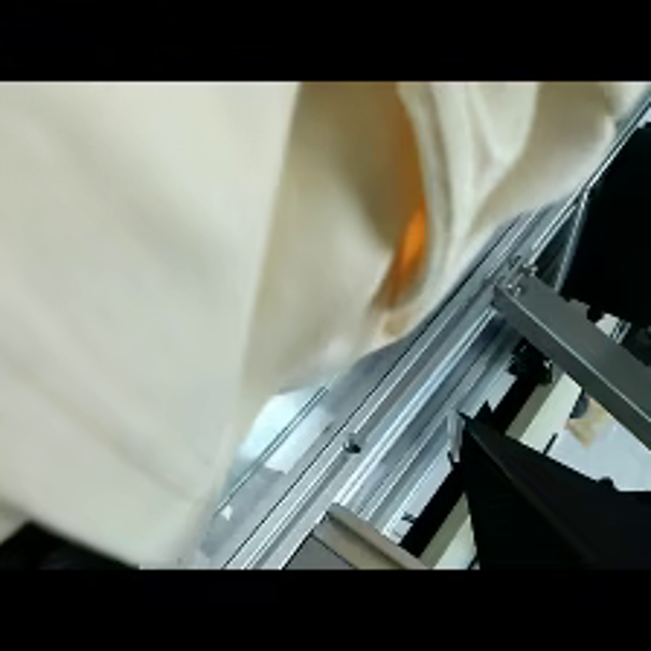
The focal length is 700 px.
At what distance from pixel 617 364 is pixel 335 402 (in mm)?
158

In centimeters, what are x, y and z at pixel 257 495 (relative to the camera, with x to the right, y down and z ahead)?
(-2.0, 7.0, 30.9)

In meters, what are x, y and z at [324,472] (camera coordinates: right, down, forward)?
(0.010, 0.067, 0.345)

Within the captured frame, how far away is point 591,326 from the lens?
39.1 centimetres

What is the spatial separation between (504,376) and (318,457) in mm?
271

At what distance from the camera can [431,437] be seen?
0.49 m

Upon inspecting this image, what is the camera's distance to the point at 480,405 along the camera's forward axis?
543 millimetres

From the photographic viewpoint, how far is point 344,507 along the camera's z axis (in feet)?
1.18

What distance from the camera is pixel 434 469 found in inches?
20.00

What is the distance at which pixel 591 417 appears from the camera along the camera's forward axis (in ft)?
5.43

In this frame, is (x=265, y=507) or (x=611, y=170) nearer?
(x=265, y=507)

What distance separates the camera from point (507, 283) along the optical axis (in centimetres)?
41.0

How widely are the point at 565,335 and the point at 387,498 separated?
168 mm

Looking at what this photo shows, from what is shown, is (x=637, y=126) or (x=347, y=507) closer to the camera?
(x=347, y=507)

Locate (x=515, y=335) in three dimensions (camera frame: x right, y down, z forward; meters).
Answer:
(0.164, -0.001, 0.539)

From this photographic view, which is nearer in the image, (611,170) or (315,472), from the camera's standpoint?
(315,472)

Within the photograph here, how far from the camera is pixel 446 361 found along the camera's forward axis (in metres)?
0.39

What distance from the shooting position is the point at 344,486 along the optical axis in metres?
0.35

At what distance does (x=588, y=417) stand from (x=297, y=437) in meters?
1.52

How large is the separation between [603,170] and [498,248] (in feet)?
0.40

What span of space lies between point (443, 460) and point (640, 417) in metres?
0.19
